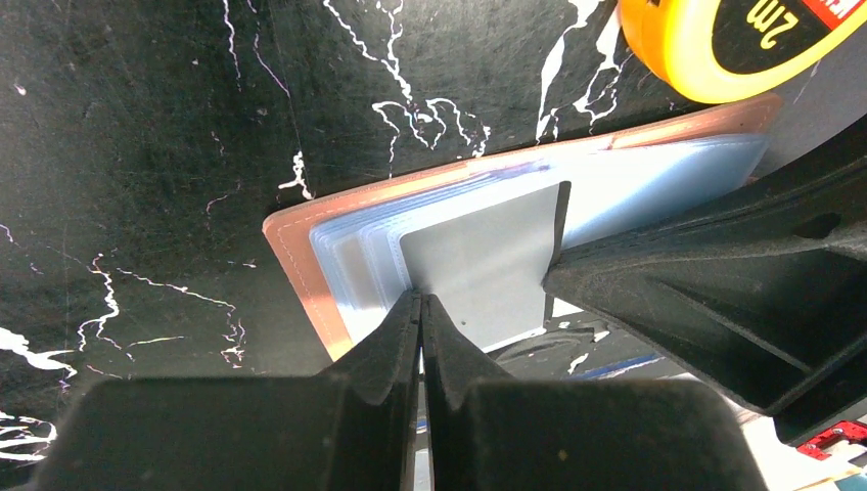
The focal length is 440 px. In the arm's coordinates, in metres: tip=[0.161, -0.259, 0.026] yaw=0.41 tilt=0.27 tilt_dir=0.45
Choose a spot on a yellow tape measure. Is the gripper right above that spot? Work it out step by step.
Yellow tape measure: at (772, 36)
Going straight down, the gripper lands at: (408, 272)
Error right in the picture ≈ 0.076 m
Error up in the picture ≈ 0.085 m
Picture right, in the arm's axes = (cos(yaw), sin(yaw)) = (cos(0.41), sin(0.41)) = (0.917, 0.399)
Picture up, in the arm's axes = (-sin(yaw), cos(yaw)) = (-0.399, 0.917)
Move = error right * picture right + error up * picture up = 0.076 * (0.917, 0.399) + 0.085 * (-0.399, 0.917) = (0.036, 0.108) m
Target = tip + move = (0.161, -0.259) + (0.036, 0.108) = (0.197, -0.151) m
Distance to move = sqrt(0.036^2 + 0.108^2) = 0.114 m
Lined up (within 0.02 m)? 0.114 >= 0.02, so no
